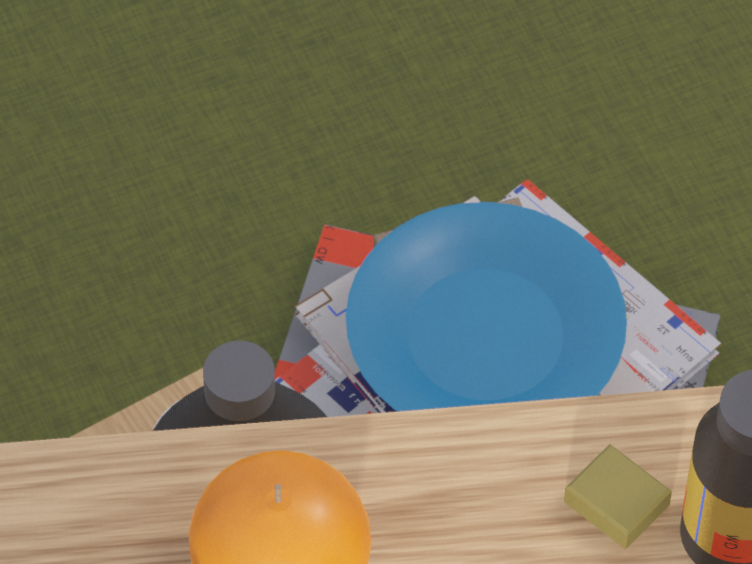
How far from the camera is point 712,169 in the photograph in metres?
1.89

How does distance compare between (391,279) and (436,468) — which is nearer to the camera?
(436,468)

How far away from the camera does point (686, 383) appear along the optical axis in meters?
1.79

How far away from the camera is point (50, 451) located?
1.38 m

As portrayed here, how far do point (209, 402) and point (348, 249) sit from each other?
38.8 centimetres

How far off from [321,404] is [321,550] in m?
0.48

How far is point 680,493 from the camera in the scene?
1.37m

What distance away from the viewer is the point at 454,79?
1.92 meters

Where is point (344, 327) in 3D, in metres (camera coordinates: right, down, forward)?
(-0.016, 0.023, 1.785)

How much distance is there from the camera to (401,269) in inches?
69.16

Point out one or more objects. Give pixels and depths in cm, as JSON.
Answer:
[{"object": "plate", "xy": [484, 310], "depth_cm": 175.3}]

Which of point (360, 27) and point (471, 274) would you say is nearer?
point (471, 274)

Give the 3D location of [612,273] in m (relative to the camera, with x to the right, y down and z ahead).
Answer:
(0.119, -0.005, 1.748)

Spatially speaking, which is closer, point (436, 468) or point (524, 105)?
point (436, 468)

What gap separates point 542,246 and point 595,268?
3.1 cm

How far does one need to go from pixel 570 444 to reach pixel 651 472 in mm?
35

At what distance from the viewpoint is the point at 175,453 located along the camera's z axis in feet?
4.53

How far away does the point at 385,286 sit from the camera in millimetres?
1750
